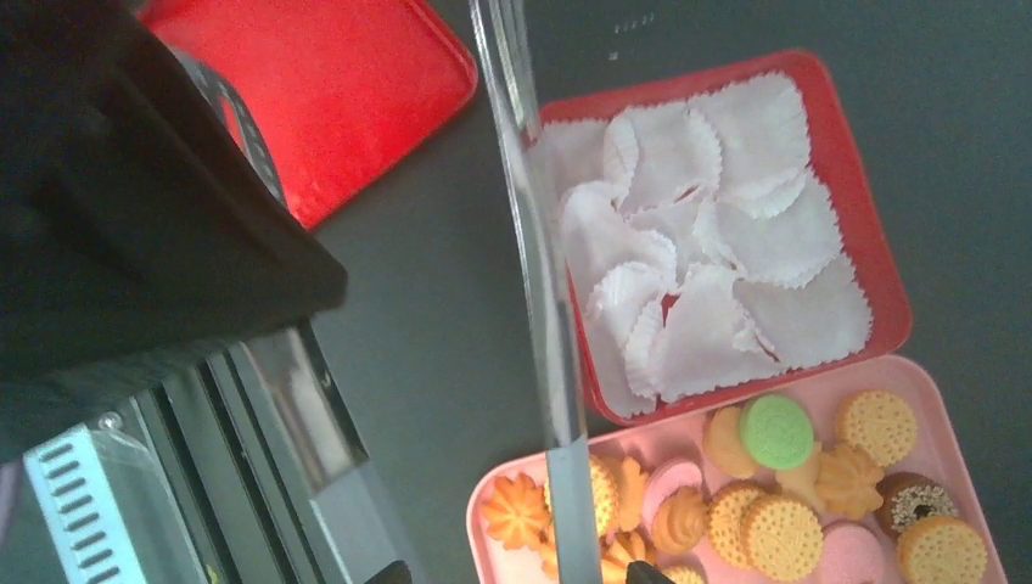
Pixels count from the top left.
- How far should the jaws open to grab the orange cookie at (851, 473)? A rough figure will do. Tell me briefly.
- Close to 0.03 m.
- Judging from the image, how far is the green cookie at (775, 426) from the orange cookie at (851, 473)? A rough figure will do. Tell me briefly.
- My estimate is 0.05 m.
- Say the depth of the orange cookie at (851, 473). A rough figure will do. Tell me briefly.
- About 0.31 m.
